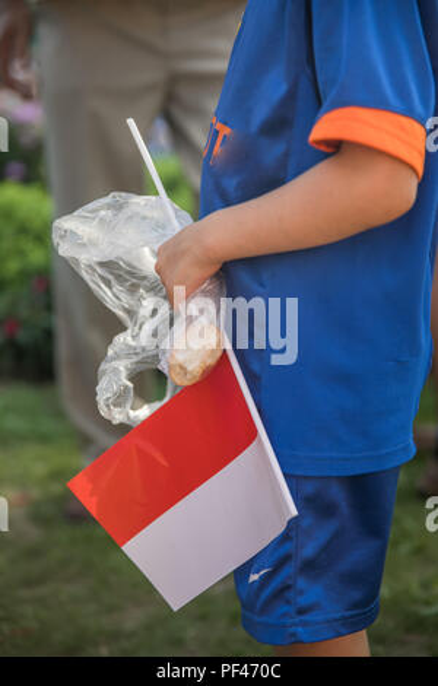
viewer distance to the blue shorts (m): 1.36
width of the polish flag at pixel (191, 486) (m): 0.22
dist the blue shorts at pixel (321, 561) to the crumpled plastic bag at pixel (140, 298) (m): 0.32
